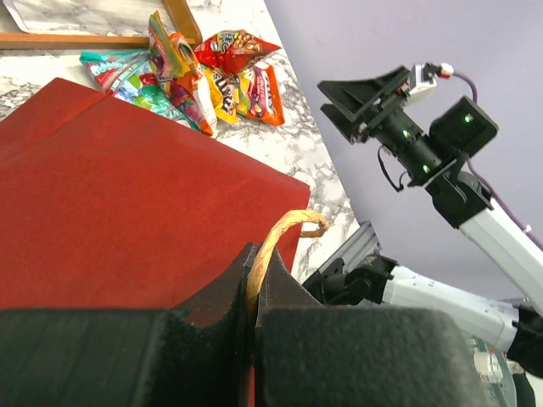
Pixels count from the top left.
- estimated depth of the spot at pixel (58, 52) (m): 0.411
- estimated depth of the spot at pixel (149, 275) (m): 0.172
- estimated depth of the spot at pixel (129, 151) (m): 0.233
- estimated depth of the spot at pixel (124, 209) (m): 0.197
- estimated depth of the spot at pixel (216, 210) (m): 0.205
